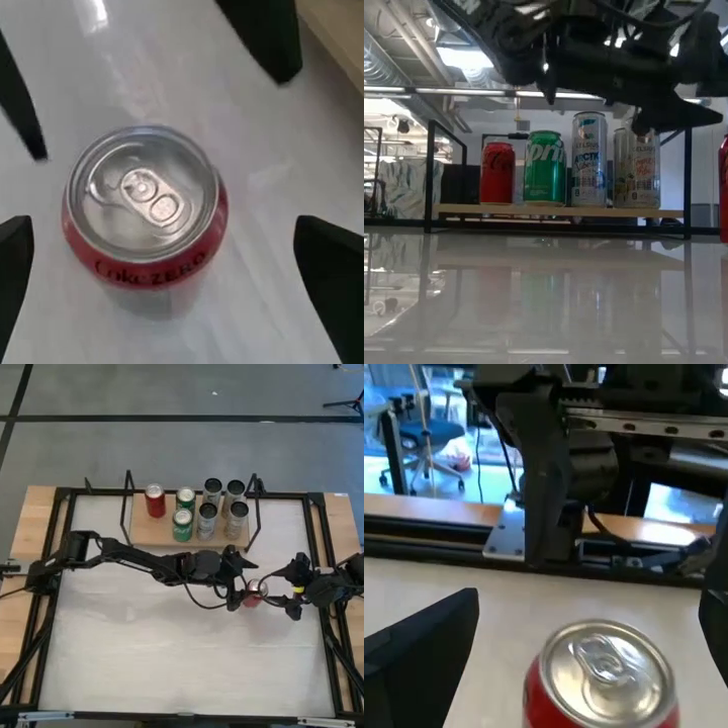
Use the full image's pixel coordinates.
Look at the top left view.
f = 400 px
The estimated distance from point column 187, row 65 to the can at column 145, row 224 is 22.1 centimeters.
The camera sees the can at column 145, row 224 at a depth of 13.6 centimeters.
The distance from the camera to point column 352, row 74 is 27.8 centimeters.
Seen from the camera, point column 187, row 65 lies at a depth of 32.6 centimeters.
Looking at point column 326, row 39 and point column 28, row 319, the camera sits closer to point column 28, row 319.
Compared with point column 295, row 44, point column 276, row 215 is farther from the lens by 14.4 centimeters.
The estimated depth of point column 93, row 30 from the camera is 34.1 centimeters.
